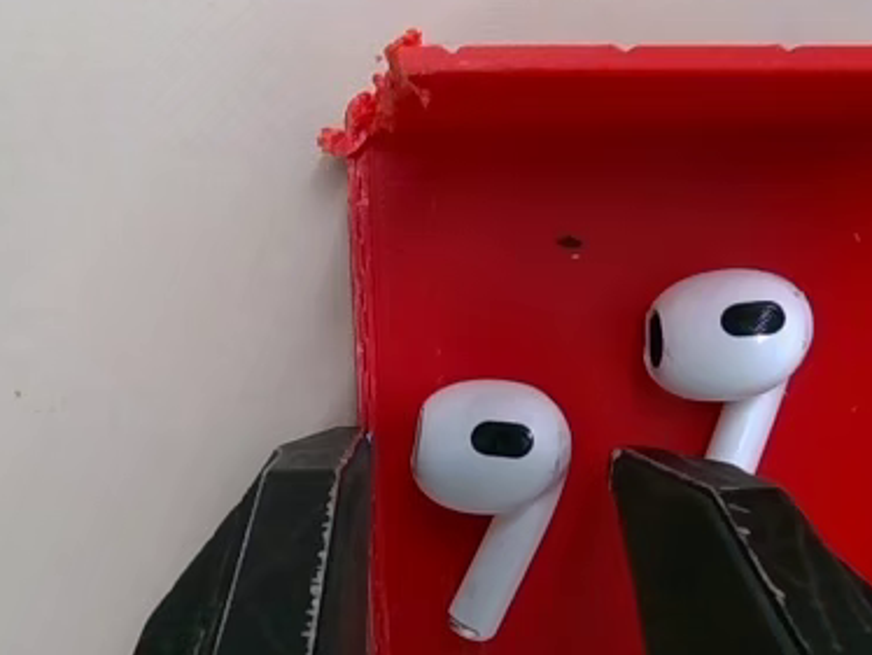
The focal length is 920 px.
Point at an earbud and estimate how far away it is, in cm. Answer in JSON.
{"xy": [490, 437], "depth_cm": 9.8}
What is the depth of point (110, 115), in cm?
9.9
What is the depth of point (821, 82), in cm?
8.2
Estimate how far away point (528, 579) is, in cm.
11.3
